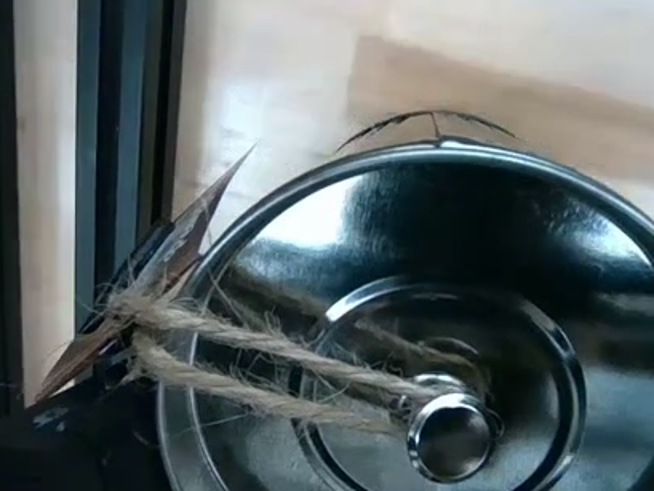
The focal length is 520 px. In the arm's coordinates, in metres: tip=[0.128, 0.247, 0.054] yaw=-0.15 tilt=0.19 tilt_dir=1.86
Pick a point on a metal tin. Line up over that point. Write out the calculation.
Metal tin: at (446, 343)
Spot straight below the gripper: (426, 342)
Offset right in the picture: about 0.002 m
Offset up in the picture: about 0.010 m
Picture right, in the arm's axes = (cos(yaw), sin(yaw)) = (cos(-0.15), sin(-0.15)) = (0.989, -0.149)
Picture up, in the arm's axes = (-sin(yaw), cos(yaw)) = (0.149, 0.989)
Move = offset right * picture right + offset up * picture up = 0.002 * (0.989, -0.149) + 0.010 * (0.149, 0.989) = (0.003, 0.010) m
Goal = tip + move = (0.128, 0.247) + (0.003, 0.010) = (0.131, 0.257) m
Length of the move = sqrt(0.003^2 + 0.010^2) = 0.010 m
Already lined up (within 0.02 m)? 0.010 < 0.02, so yes
